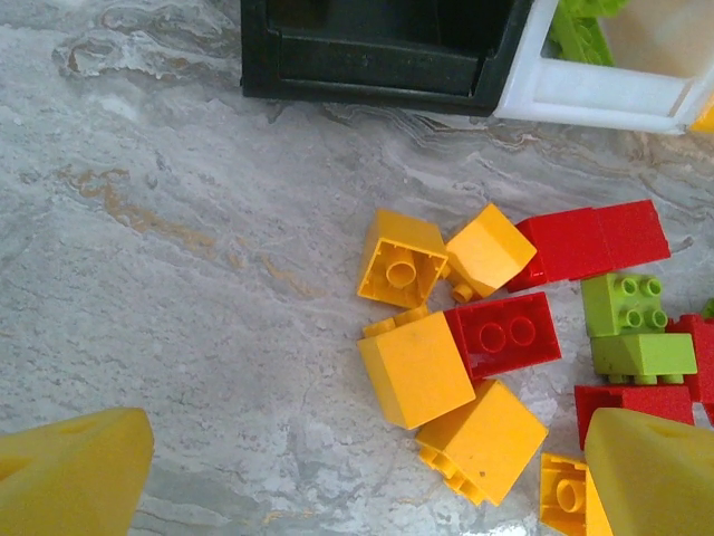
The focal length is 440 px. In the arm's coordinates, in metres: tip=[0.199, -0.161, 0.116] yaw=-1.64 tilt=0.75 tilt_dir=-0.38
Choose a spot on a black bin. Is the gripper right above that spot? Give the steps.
Black bin: pixel (427, 55)
Going straight down, the gripper lands at: (303, 408)
Gap right in the image: about 0.043 m
Gap up in the image: about 0.151 m
Image right, in the arm's axes = (cos(yaw), sin(yaw)) = (cos(-1.64), sin(-1.64)) = (-0.069, -0.998)
Image up, in the arm's axes = (-sin(yaw), cos(yaw)) = (0.998, -0.069)
Move = gap right * image right + gap up * image up = 0.043 * (-0.069, -0.998) + 0.151 * (0.998, -0.069) = (0.148, -0.053) m
Target = tip + move = (0.199, -0.161) + (0.148, -0.053) = (0.347, -0.214) m
Distance to move = sqrt(0.148^2 + (-0.053)^2) = 0.157 m
Lined up (within 0.02 m)? 0.157 >= 0.02, so no
